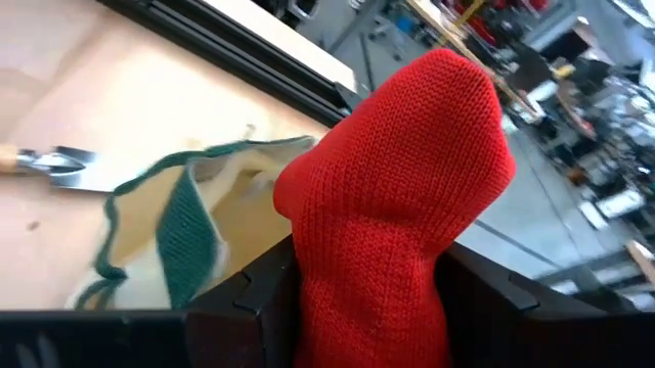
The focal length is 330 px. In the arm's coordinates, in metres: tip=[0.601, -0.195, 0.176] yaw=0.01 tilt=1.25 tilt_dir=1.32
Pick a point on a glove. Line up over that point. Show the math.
Glove: pixel (398, 204)
Going straight down, the gripper lands at: (184, 367)
Gap right in the picture: about -0.016 m, after correcting for the viewing angle (in raw pixels, the point is right of the landing spot)
Gap up in the picture: about -0.015 m, after correcting for the viewing angle (in raw pixels, the point is above the landing spot)
Picture right, in the arm's axes = (cos(yaw), sin(yaw)) = (cos(0.01), sin(0.01)) = (1.000, 0.010)
Picture up, in the arm's axes = (-sin(yaw), cos(yaw)) = (-0.010, 1.000)
Move = gap right * picture right + gap up * picture up = -0.016 * (1.000, 0.010) + (-0.015) * (-0.010, 1.000) = (-0.016, -0.015) m
New position = tip + move = (0.601, -0.195) + (-0.016, -0.015) = (0.585, -0.210) m
Distance to move = sqrt((-0.016)^2 + (-0.015)^2) = 0.022 m
Lined up before the move (within 0.02 m)? 0.022 >= 0.02, so no
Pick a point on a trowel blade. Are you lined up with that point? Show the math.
Trowel blade: pixel (61, 167)
Going straight down, the gripper lands at: (184, 367)
Gap right in the picture: about -0.114 m
Gap up in the picture: about 0.092 m
Picture right, in the arm's axes = (cos(yaw), sin(yaw)) = (cos(0.01), sin(0.01)) = (1.000, 0.010)
Picture up, in the arm's axes = (-sin(yaw), cos(yaw)) = (-0.010, 1.000)
Move = gap right * picture right + gap up * picture up = -0.114 * (1.000, 0.010) + 0.092 * (-0.010, 1.000) = (-0.115, 0.091) m
New position = tip + move = (0.601, -0.195) + (-0.115, 0.091) = (0.486, -0.104) m
Distance to move = sqrt((-0.115)^2 + 0.091^2) = 0.147 m
Lined up (within 0.02 m)? 0.147 >= 0.02, so no
